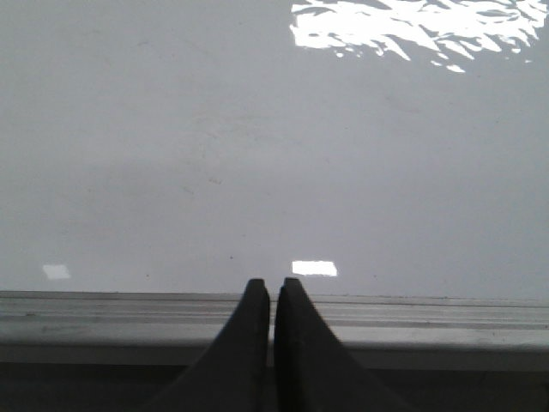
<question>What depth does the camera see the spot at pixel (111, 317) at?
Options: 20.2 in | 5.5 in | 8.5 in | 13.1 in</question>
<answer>5.5 in</answer>
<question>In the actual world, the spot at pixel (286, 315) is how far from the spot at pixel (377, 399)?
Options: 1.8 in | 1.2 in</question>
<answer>1.2 in</answer>
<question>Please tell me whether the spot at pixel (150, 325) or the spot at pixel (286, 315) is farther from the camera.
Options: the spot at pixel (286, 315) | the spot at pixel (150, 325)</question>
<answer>the spot at pixel (150, 325)</answer>
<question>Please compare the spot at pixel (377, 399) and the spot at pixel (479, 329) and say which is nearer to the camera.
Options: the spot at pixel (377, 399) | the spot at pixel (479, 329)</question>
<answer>the spot at pixel (377, 399)</answer>
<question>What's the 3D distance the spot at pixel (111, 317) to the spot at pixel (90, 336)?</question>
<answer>0.3 in</answer>
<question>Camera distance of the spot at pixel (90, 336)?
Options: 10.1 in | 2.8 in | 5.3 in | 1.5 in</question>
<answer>5.3 in</answer>
